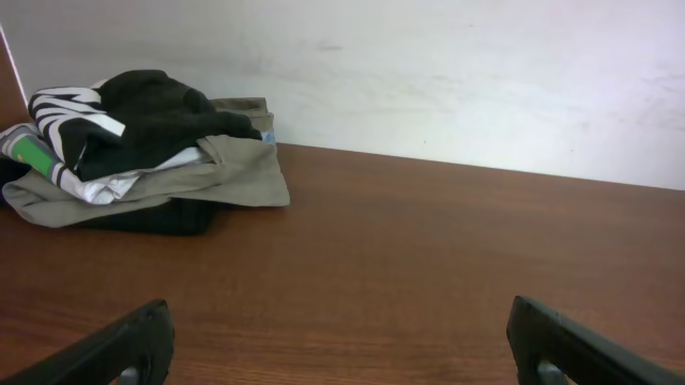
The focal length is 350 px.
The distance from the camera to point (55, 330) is 10.2 inches.
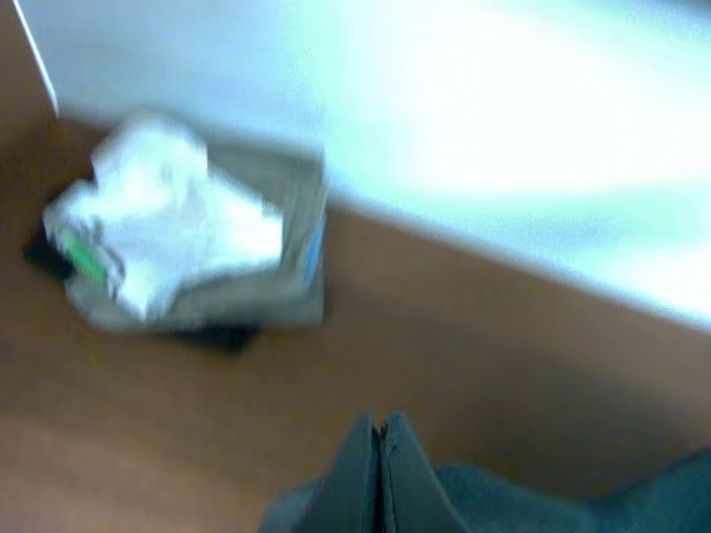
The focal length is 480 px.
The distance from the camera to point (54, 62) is 27.4 inches.
